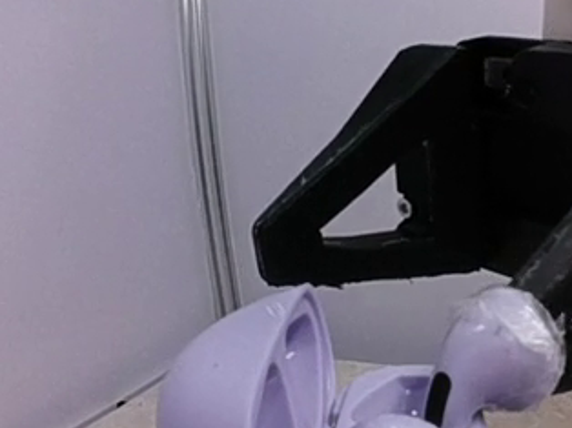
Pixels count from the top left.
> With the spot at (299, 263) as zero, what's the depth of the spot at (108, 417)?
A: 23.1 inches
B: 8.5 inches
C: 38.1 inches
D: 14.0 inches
A
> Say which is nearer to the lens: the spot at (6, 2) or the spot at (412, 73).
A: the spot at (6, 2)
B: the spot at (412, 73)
B
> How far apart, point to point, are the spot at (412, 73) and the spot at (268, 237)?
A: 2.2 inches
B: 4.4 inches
A
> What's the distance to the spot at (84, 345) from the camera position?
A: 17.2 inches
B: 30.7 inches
B
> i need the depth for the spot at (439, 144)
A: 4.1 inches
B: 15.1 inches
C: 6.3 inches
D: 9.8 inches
C
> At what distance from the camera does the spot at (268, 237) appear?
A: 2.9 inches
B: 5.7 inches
B
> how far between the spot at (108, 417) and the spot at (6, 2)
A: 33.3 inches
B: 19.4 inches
B
